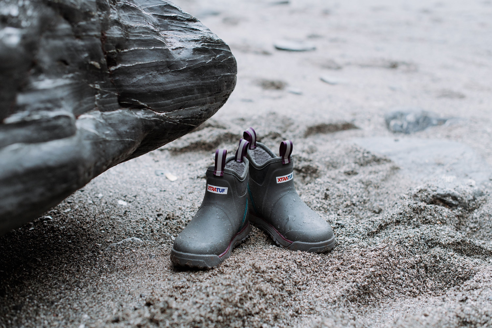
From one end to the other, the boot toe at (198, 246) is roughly 7.2 centimetres.
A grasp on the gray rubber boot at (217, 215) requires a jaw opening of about 8.1 centimetres.
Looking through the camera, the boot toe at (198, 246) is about 60.2 centimetres away.
